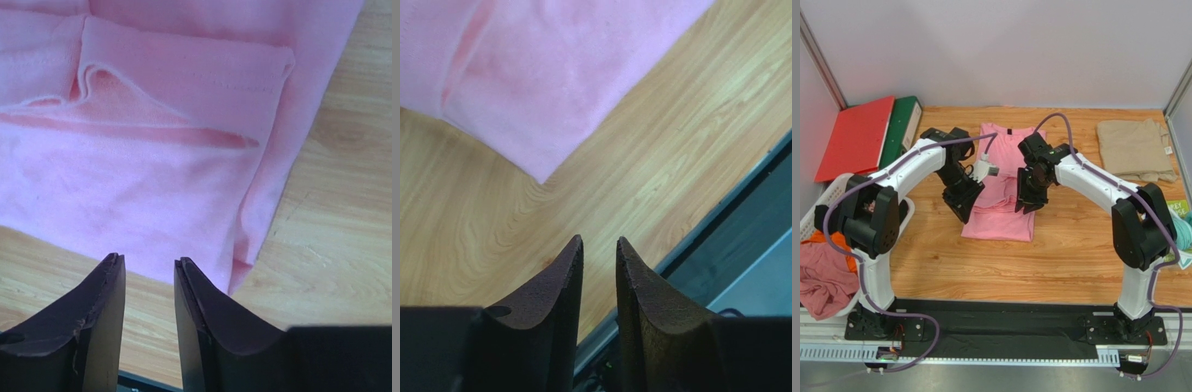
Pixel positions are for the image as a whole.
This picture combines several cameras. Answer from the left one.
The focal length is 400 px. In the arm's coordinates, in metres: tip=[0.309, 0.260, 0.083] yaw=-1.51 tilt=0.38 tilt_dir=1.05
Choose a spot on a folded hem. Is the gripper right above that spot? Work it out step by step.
Folded hem: at (170, 69)
Going straight down, the gripper lands at: (180, 192)
Offset right in the picture ≈ -0.006 m
Offset up in the picture ≈ 0.057 m
Picture right, in the arm's axes = (cos(yaw), sin(yaw)) = (cos(-1.51), sin(-1.51)) = (0.061, -0.998)
Picture up, in the arm's axes = (-sin(yaw), cos(yaw)) = (0.998, 0.061)
Move = offset right × picture right + offset up × picture up = -0.006 × (0.061, -0.998) + 0.057 × (0.998, 0.061) = (0.057, 0.009) m
Goal = tip + move = (0.309, 0.260) + (0.057, 0.009) = (0.366, 0.269) m
Length of the move = √(0.057² + 0.009²) = 0.058 m
Lined up (within 0.02 m)? 0.058 ≥ 0.02, so no
